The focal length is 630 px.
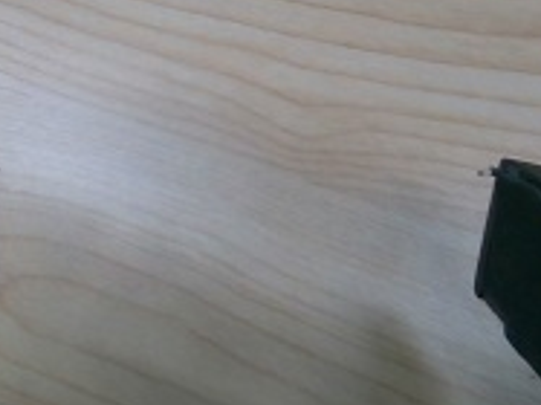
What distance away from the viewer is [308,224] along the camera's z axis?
135 millimetres

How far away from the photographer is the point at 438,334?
12.8 centimetres

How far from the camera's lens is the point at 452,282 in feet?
0.44

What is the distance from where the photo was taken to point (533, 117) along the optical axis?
152 mm

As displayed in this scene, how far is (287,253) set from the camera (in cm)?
13.2

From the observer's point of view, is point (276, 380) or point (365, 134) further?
point (365, 134)

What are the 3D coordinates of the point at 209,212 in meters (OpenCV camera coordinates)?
(-0.013, 0.002, 0.135)

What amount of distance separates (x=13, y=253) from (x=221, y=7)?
0.267ft

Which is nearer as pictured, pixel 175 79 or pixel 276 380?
pixel 276 380

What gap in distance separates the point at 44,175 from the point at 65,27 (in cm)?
4.3

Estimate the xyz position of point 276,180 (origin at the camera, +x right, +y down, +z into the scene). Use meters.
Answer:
(0.001, -0.005, 0.139)

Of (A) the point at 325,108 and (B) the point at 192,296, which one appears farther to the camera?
(A) the point at 325,108

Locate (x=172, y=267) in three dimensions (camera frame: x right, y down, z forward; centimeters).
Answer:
(-2.0, 1.3, 12.9)

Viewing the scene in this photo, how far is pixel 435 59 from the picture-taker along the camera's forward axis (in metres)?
0.16

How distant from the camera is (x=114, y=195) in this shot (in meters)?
0.13

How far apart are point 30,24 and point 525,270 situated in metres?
0.13

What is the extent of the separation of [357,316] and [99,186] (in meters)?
0.06

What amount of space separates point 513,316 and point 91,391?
73 millimetres

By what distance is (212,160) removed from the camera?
140 mm

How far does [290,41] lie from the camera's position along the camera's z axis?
157mm

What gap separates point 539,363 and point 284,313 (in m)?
0.05
